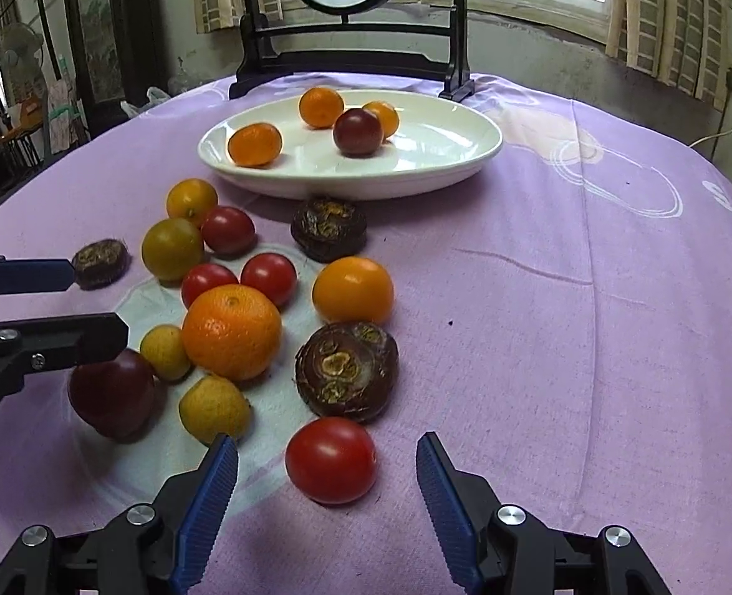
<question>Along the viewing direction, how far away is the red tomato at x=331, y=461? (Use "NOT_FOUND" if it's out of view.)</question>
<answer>Seen from the camera, the red tomato at x=331, y=461 lies at a depth of 11.1 centimeters.</answer>
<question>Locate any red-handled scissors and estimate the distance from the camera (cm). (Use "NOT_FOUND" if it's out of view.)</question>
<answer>NOT_FOUND</answer>
